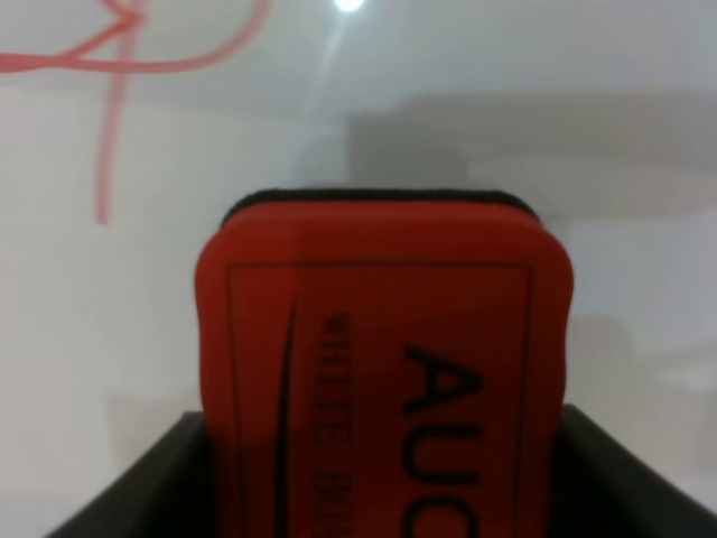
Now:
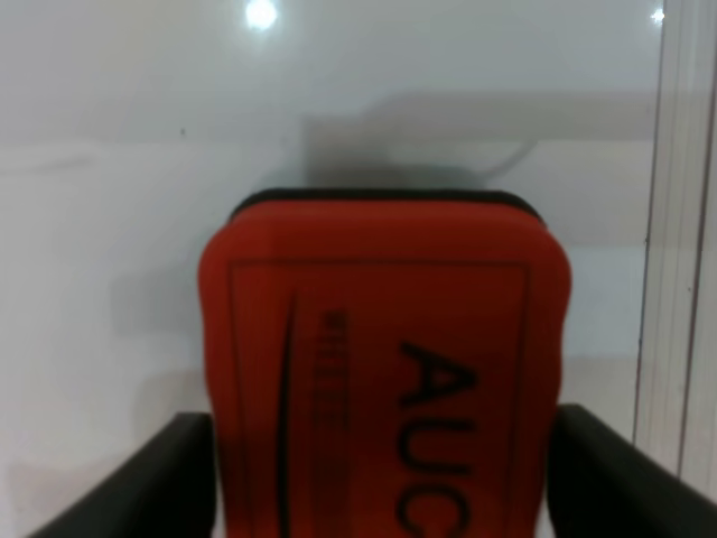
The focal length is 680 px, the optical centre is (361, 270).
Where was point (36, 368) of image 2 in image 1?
hidden
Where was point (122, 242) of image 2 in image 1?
hidden
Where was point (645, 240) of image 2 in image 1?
out of view
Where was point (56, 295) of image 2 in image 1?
hidden
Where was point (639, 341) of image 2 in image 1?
out of view
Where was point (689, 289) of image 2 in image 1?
out of view
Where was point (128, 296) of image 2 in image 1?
hidden
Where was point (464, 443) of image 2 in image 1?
moved
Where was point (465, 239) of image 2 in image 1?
moved
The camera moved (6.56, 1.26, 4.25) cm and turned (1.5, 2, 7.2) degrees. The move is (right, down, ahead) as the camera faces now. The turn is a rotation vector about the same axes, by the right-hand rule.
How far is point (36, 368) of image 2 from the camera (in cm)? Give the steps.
Match in image 1: hidden, so can't triangulate
Depth ≈ 14.4 cm
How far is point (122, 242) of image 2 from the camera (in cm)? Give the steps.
Match in image 1: hidden, so can't triangulate
Depth ≈ 13.9 cm
